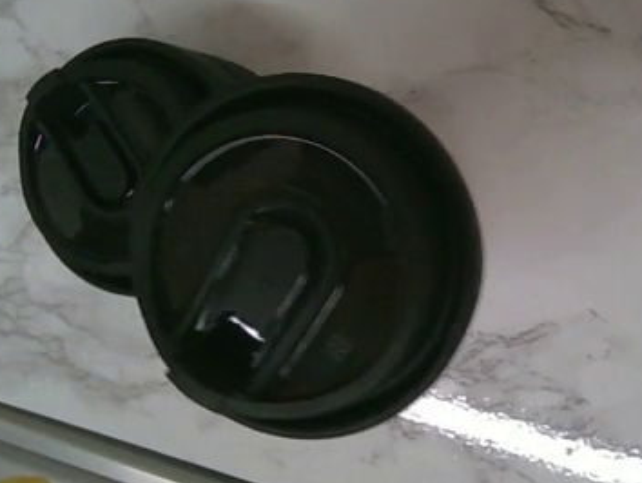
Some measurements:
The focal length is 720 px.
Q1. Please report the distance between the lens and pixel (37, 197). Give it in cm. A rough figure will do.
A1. Roughly 26 centimetres.

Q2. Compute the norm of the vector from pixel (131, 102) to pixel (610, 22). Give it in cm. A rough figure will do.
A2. Roughly 17 centimetres.

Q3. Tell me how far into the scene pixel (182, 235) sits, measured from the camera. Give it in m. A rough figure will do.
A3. Roughly 0.17 metres.

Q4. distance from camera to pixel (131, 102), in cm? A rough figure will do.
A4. Roughly 24 centimetres.

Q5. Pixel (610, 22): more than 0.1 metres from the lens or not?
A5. Yes.

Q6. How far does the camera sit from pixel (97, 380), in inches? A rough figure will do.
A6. Roughly 13 inches.

